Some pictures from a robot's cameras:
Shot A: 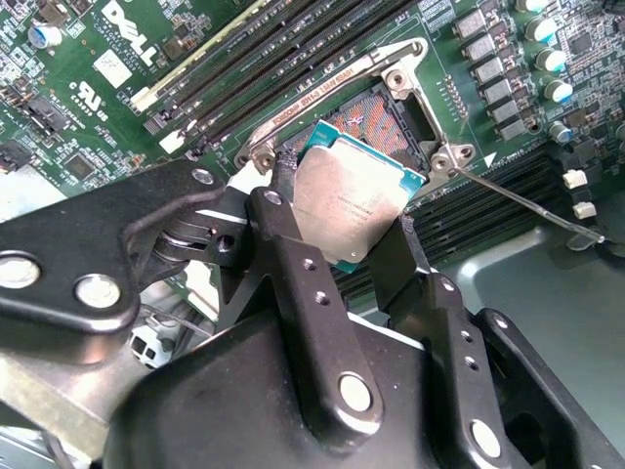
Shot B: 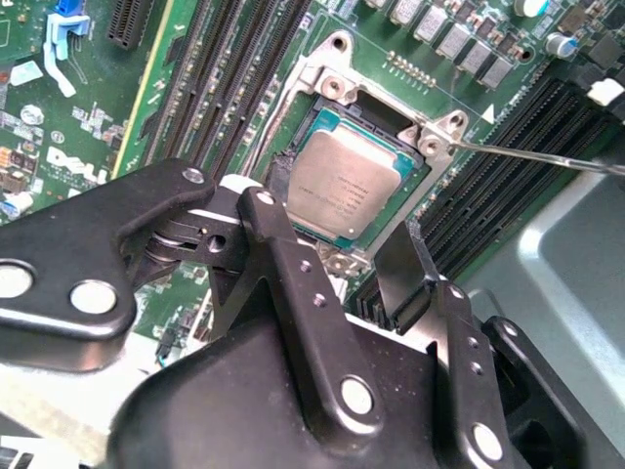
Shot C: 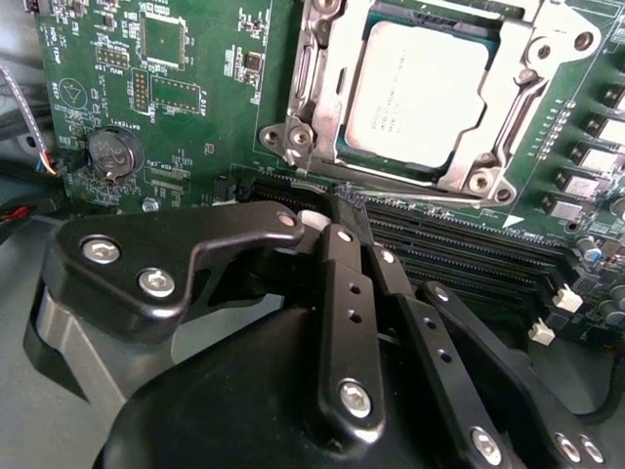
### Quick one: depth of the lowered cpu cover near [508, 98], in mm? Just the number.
128

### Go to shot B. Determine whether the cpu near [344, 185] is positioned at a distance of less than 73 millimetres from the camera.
Nope.

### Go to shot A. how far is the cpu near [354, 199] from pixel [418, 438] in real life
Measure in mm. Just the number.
91

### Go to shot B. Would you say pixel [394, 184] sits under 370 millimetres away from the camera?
Yep.

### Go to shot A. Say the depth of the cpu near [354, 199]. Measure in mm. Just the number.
145

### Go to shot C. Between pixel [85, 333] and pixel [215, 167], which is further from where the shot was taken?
pixel [215, 167]

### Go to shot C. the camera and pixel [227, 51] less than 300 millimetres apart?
Yep.

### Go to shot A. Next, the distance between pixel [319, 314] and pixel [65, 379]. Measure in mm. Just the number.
42

